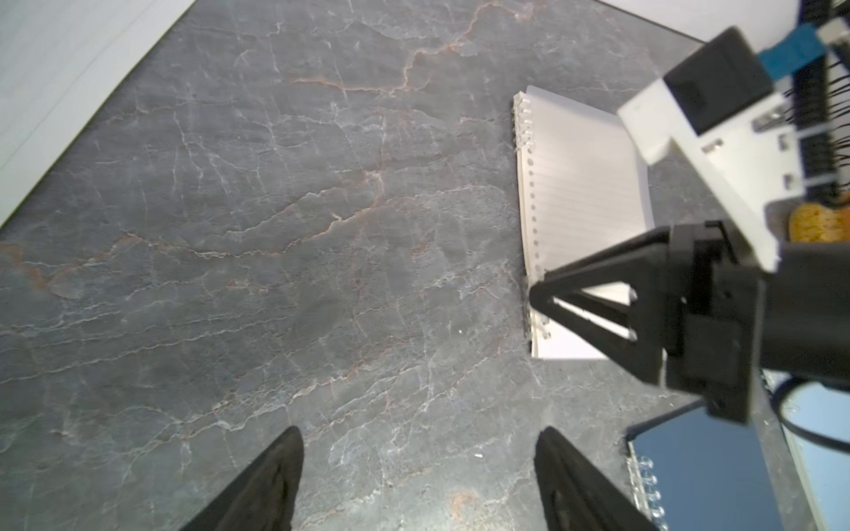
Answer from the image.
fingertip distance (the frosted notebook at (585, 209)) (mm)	244
